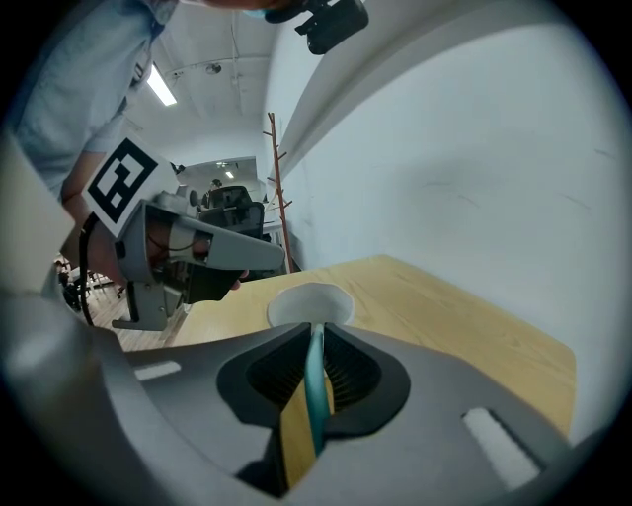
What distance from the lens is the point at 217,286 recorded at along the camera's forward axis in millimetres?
129

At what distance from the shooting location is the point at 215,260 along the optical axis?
102mm

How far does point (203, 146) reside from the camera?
7.486 ft

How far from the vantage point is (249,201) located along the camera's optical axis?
1078mm

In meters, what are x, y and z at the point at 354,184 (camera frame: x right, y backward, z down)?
(0.154, -0.592, -0.283)

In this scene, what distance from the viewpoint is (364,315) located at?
0.250 m

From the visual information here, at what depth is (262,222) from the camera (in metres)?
1.170

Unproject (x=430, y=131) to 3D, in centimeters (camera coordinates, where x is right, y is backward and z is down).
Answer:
(27.4, -25.3, -29.1)

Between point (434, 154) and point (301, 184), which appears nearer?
point (434, 154)

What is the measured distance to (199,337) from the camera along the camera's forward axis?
0.216 meters

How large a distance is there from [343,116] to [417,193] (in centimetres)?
50.1

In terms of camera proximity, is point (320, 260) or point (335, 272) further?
point (320, 260)

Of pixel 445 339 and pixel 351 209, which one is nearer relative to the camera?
pixel 445 339

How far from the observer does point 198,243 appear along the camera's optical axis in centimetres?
9.6

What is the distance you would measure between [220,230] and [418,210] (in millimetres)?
441

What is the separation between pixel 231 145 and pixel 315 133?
2845 mm

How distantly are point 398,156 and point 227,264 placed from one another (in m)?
0.494
